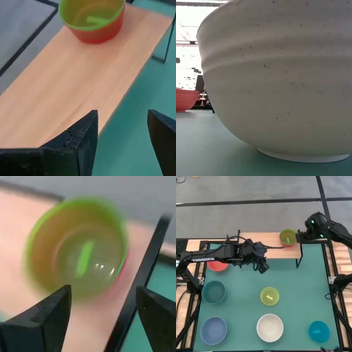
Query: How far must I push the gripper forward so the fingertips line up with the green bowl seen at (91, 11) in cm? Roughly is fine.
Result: 25 centimeters
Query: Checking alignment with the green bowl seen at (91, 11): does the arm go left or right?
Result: Left
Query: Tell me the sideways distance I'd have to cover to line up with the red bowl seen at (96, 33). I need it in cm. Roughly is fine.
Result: Left 3 centimeters
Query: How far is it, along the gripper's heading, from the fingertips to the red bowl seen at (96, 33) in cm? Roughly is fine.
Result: 18 centimeters
